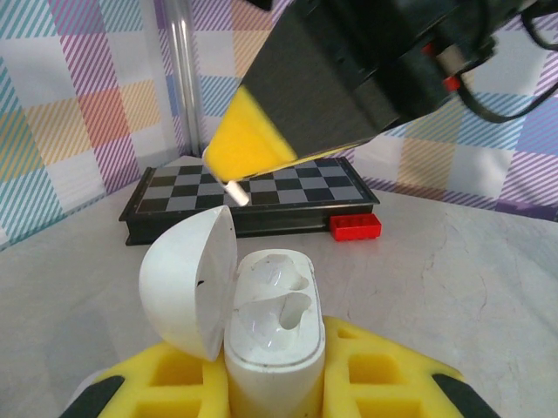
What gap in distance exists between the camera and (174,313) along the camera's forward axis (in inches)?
2.40

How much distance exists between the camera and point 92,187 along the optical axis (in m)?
0.605

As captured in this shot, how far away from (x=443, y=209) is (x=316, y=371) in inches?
21.57

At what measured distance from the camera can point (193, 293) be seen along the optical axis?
0.195 feet

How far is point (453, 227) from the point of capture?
0.496m

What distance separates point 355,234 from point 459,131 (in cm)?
28.9

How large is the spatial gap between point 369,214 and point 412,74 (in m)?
0.381

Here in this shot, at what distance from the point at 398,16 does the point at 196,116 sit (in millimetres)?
725

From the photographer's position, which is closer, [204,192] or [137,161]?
[204,192]

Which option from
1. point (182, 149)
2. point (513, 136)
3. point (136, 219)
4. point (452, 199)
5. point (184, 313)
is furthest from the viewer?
point (182, 149)

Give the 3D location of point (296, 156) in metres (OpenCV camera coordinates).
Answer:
(0.009, -0.020, 0.129)

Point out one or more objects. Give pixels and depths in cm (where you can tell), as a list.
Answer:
- white charging case (275, 349): 6.3 cm
- chequered board (254, 196)
- red brick (355, 226): 46.2 cm

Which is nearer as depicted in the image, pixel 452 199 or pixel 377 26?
pixel 377 26

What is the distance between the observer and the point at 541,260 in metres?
0.426

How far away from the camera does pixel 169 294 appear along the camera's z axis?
0.200 feet

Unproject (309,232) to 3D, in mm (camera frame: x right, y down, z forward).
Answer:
(50, 33, 491)

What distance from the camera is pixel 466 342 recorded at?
32.3 cm

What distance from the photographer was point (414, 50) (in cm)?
11.7
